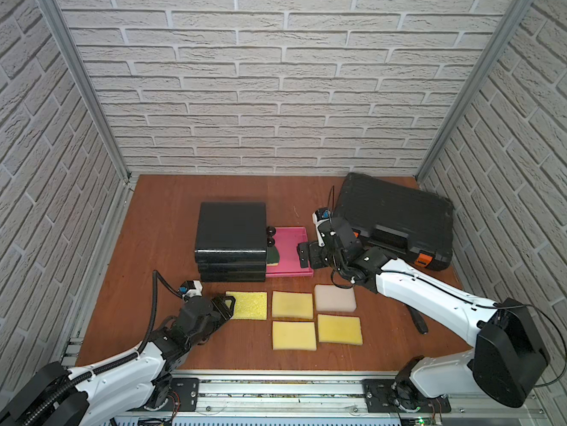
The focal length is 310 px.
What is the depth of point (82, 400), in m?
0.439
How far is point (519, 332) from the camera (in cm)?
43.9
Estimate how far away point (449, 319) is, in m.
0.482
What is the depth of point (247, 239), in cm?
82.8
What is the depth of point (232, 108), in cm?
104.7
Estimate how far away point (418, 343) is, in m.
0.845
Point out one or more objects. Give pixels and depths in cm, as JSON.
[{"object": "green wavy scouring sponge", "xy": [273, 259], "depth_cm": 96.6}, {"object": "black drawer cabinet", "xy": [231, 238], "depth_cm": 83.5}, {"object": "black plastic tool case", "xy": [416, 225], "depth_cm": 100.1}]
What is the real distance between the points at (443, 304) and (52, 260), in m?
0.913
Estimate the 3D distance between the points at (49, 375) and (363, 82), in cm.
104.7
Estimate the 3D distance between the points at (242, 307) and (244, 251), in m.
0.189
